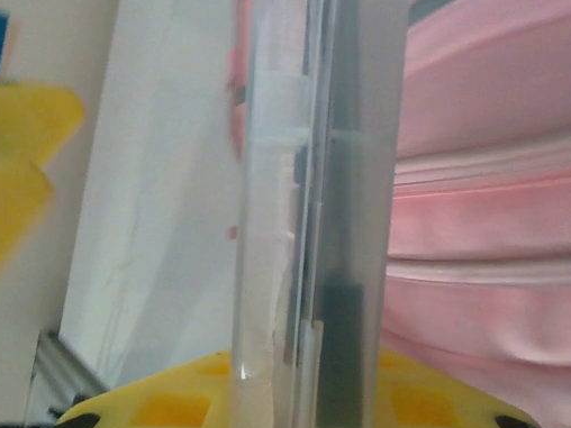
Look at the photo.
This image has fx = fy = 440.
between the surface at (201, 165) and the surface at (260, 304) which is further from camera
surface at (201, 165)
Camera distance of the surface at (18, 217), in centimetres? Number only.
12.6
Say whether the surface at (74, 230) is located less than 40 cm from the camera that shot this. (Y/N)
N.
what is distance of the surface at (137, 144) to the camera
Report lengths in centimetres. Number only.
56.5
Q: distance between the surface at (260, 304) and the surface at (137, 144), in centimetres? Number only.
55.0
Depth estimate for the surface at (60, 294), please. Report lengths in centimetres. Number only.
76.6
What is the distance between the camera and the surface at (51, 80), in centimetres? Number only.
70.6
